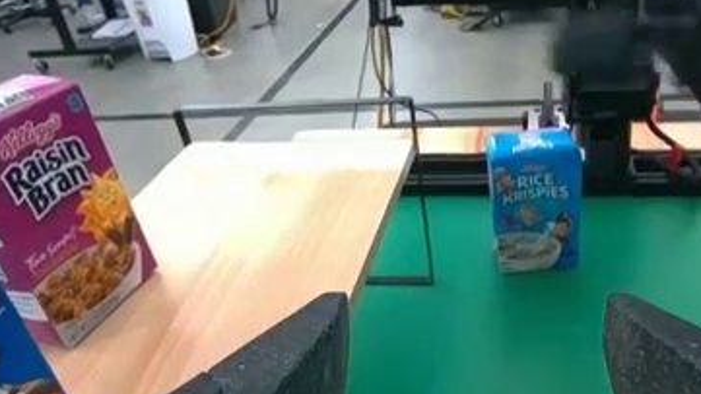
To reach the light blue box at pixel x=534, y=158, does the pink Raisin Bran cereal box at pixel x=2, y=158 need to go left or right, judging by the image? right
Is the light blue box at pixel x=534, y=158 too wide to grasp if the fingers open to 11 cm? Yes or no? no
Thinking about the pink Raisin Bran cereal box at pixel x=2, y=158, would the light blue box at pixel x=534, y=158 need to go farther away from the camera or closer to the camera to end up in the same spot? closer
